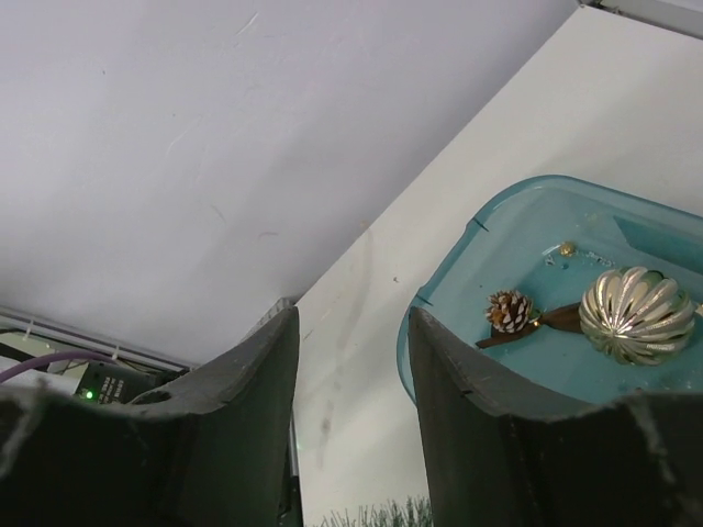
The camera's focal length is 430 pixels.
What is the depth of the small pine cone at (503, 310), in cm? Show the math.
Real size: about 4.1 cm
Endpoints: (487, 309), (529, 314)
Apparent size = sqrt((529 - 487)^2 + (314 - 309)^2) = 42 px
Distance from the camera = focal length * real size / apparent size = 430 * 4.1 / 42 = 42.0 cm
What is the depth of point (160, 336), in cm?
92.2
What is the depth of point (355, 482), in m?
0.531
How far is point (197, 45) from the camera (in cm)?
56.6
